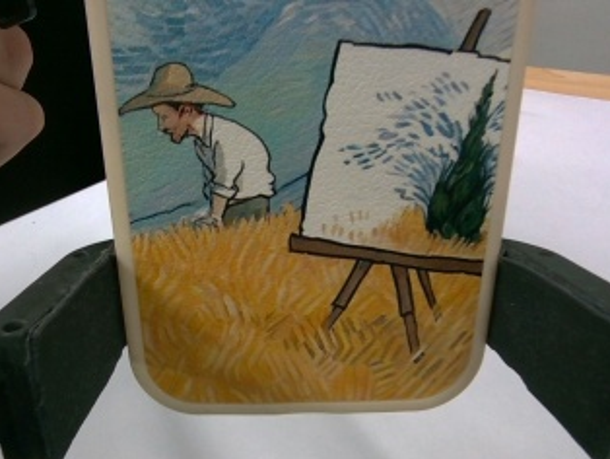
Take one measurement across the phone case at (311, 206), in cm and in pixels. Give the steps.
Real size ≈ 7.2 cm
Edge pixels: (111, 206), (504, 206)
Apparent size = 504 - 111 = 393 px
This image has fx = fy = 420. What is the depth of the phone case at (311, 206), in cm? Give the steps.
Distance from the camera = focal length × real size / apparent size = 420 × 7.2 / 393 = 7.7 cm
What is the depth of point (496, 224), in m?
0.08
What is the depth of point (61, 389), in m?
0.06
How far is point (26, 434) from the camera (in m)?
0.06
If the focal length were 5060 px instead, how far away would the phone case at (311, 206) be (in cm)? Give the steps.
Distance from the camera = focal length × real size / apparent size = 5060 × 7.2 / 393 = 92.7 cm
